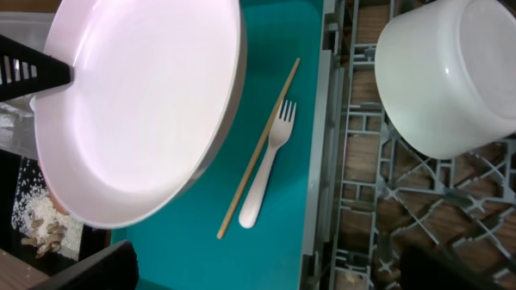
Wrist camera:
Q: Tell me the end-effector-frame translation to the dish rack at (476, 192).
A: right 18.7 cm, down 6.5 cm, forward 14.3 cm
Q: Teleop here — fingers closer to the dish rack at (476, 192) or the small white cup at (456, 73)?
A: the small white cup
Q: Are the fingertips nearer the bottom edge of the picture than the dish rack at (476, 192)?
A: yes
